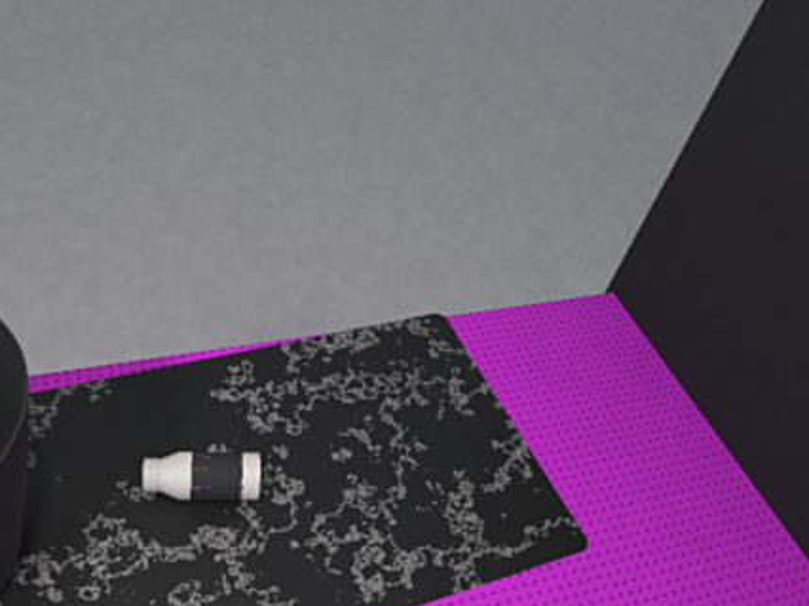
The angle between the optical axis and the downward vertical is 47°.
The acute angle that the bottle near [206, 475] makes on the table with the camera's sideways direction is 8°.
